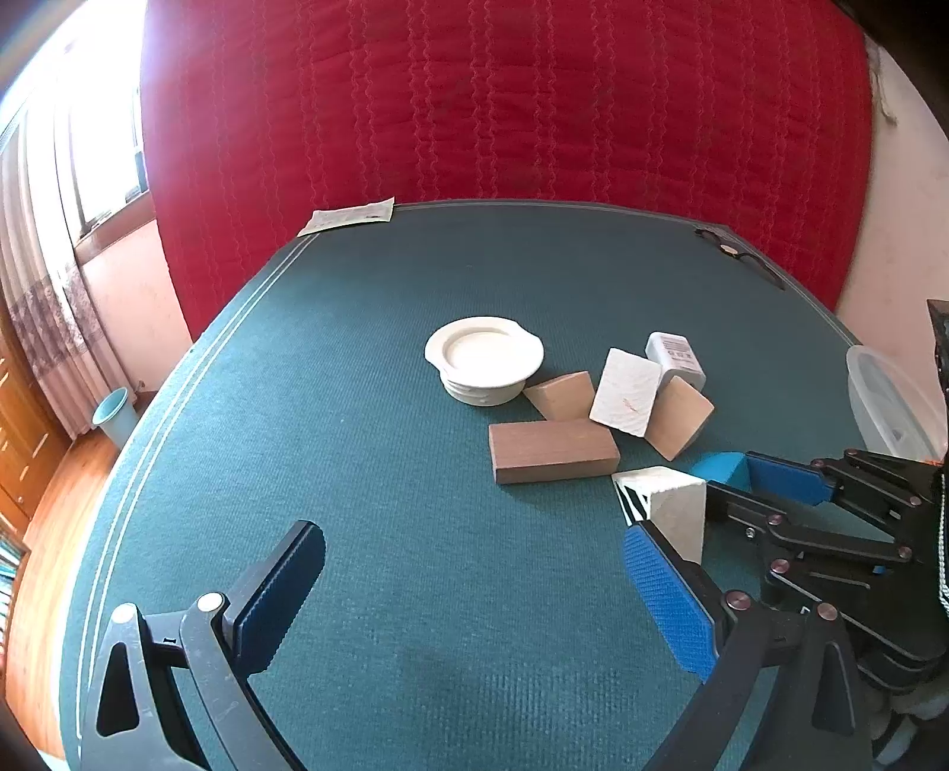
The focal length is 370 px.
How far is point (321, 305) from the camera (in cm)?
30.0
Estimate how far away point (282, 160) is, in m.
0.47
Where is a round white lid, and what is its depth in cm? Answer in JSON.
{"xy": [479, 351], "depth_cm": 20.7}
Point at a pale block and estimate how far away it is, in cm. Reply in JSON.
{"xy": [627, 389], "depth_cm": 17.5}
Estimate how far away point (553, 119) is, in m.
0.45
